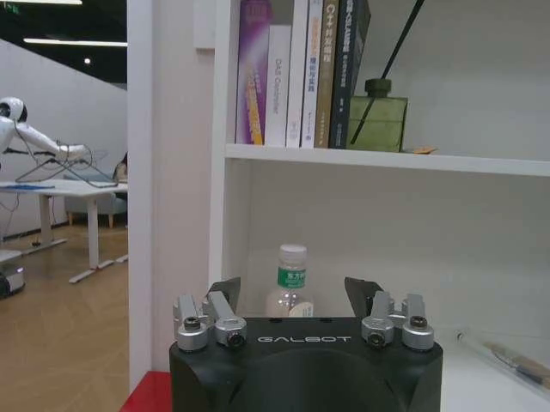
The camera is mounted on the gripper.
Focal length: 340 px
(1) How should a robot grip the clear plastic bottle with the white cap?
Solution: Gently around its sides, without crushing it.
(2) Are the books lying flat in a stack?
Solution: No, they're standing upright.
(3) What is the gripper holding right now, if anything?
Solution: The gripper doesn't appear to be holding anything.
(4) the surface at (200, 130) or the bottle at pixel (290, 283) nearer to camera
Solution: the bottle at pixel (290, 283)
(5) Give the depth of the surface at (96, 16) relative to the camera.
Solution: approximately 5.55 meters
